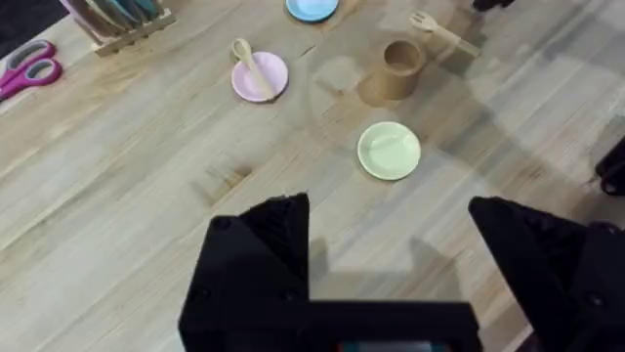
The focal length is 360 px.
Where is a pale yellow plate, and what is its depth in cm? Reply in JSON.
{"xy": [389, 147], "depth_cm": 46.1}
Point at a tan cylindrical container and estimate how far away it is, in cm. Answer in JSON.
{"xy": [402, 60], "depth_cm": 46.9}
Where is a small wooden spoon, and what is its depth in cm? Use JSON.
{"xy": [241, 49], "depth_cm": 51.4}
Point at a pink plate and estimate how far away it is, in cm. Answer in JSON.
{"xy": [274, 68], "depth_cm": 50.2}
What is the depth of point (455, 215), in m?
0.435
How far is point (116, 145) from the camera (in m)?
0.489
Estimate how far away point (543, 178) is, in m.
0.443
